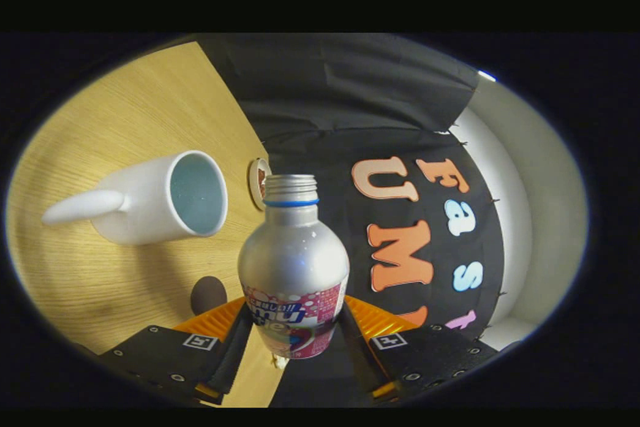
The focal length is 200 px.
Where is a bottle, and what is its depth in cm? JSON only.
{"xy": [294, 262], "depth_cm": 9.2}
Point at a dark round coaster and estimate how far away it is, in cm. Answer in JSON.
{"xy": [209, 294], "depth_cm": 27.0}
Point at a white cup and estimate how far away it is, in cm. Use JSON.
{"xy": [158, 203], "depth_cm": 10.1}
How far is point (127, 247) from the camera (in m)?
0.139
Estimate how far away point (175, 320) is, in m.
0.180
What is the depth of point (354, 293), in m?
0.692
